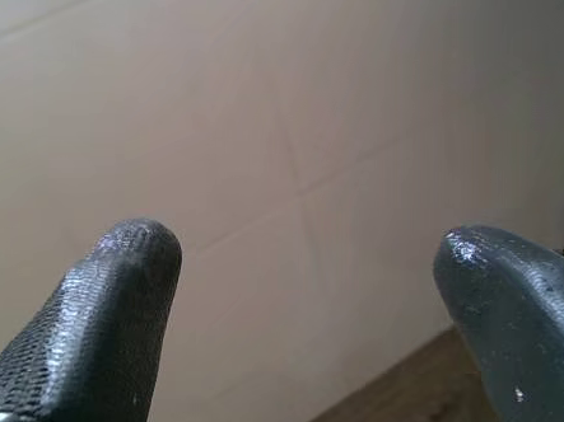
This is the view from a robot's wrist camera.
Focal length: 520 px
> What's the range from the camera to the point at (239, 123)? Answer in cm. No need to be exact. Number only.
43
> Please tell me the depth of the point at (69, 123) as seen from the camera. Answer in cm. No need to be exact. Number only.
36
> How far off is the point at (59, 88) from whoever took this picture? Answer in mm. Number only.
340
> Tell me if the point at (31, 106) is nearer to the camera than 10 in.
no
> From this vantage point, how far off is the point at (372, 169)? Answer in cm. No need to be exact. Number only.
55
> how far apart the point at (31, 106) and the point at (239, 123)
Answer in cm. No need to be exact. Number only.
16
